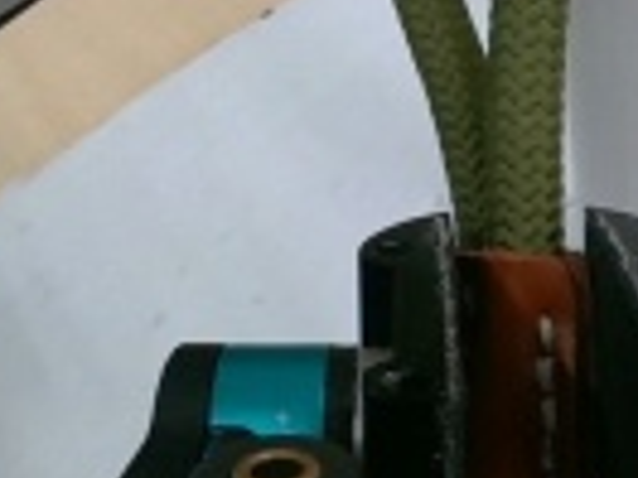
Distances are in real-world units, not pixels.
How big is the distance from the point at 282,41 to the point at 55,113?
0.09 metres

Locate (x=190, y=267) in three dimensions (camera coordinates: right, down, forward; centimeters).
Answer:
(-3.8, 0.9, 32.7)

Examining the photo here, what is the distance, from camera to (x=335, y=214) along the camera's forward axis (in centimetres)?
32.1

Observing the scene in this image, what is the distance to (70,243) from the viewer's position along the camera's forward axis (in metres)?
0.34

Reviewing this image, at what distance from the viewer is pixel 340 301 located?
308 mm

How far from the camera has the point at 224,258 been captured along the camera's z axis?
32.6cm

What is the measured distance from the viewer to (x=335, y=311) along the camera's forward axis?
12.08 inches

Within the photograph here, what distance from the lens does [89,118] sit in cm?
38.6

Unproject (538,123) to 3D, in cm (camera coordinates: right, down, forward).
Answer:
(2.2, -1.2, 10.3)

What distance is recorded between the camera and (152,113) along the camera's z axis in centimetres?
35.8

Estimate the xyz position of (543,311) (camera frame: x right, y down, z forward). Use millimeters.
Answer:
(21, 7, 97)

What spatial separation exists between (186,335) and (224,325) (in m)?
0.01

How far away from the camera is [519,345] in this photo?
3.80 inches

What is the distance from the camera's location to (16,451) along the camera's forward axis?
316mm
